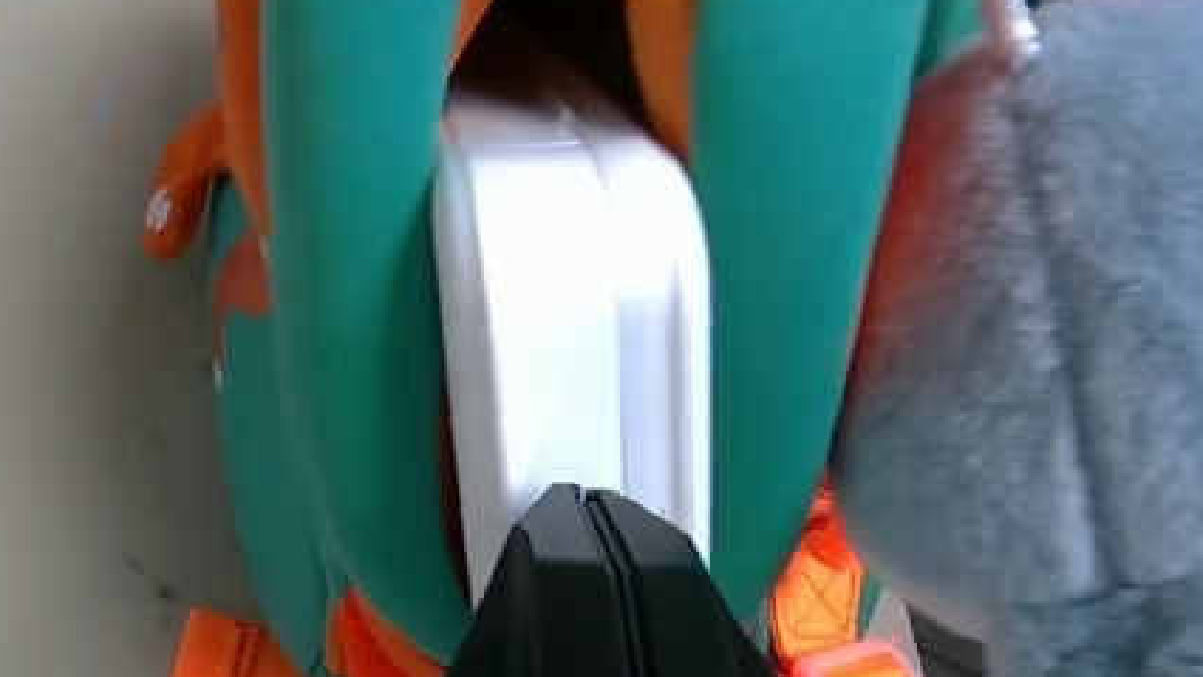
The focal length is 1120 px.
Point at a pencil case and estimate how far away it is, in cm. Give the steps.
Pixel: (576, 324)
Edges: (446, 351), (709, 328)
Apparent span = √((709 - 446)² + (351 - 328)²) = 264 px
Actual span ≈ 3.2 cm
Depth = focal length × actual span / apparent span = 1120 × 3.2 / 264 = 13.6 cm
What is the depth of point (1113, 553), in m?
0.12
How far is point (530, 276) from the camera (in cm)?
12.9
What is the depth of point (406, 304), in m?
0.14
